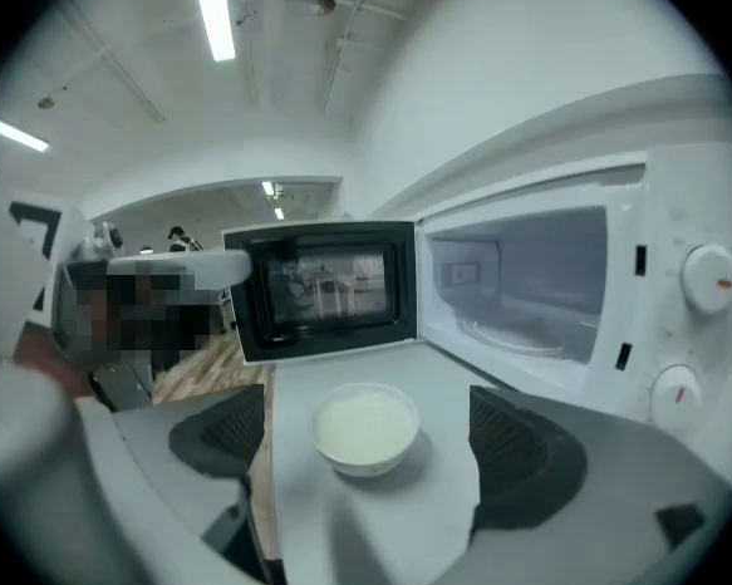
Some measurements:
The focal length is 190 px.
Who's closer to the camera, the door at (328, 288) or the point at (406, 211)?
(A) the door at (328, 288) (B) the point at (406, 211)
A
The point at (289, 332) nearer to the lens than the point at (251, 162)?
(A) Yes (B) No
A
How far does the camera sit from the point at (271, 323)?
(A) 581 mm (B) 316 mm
B
